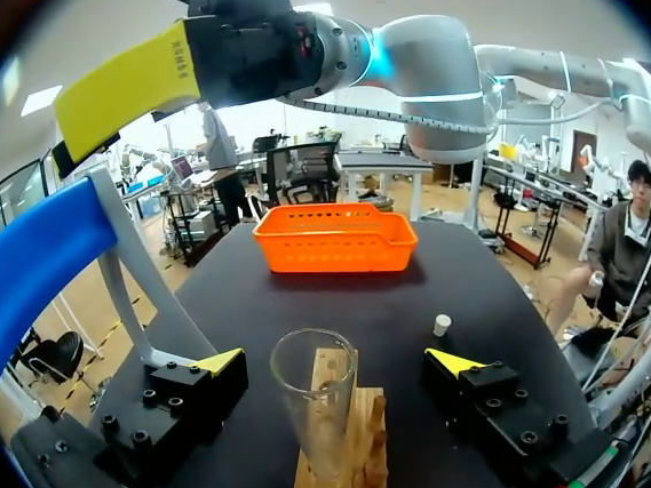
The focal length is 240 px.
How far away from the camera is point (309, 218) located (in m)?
0.549

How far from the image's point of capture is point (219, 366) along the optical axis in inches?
3.14

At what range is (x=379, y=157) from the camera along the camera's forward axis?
6.492 ft

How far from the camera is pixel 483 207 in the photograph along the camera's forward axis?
3.107 metres

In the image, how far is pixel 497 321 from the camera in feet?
0.984

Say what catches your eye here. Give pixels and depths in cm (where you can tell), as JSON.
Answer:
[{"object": "light wooden tube rack", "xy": [365, 465], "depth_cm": 14.6}, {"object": "clear glass test tube", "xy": [314, 384]}]

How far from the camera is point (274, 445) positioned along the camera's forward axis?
0.180 meters

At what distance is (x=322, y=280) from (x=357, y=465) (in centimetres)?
31.8

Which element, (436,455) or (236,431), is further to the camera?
(236,431)

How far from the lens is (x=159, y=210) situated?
3.964 metres

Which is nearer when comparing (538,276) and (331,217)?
(331,217)

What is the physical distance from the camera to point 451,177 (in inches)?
158.17

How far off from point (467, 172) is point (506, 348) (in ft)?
14.384

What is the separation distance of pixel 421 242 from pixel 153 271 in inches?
20.62

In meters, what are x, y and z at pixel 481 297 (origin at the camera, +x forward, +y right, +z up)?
(0.355, 0.273, -0.089)

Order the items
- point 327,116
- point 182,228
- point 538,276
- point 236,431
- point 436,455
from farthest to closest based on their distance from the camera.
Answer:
point 327,116
point 182,228
point 538,276
point 236,431
point 436,455

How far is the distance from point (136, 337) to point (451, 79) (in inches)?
18.77

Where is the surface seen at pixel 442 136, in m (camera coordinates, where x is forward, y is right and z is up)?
(0.212, 0.118, 0.113)
